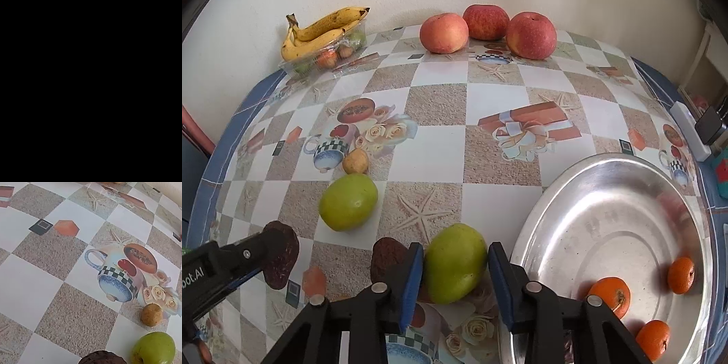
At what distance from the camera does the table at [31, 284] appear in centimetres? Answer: Approx. 17.0 cm
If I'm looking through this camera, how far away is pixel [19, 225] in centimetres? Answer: Approx. 20.3 cm
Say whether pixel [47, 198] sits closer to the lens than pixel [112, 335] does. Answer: No
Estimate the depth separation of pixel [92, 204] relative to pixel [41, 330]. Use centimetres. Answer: Approx. 11.7 cm
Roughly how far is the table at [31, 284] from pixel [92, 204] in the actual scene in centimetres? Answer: Approx. 16.0 cm
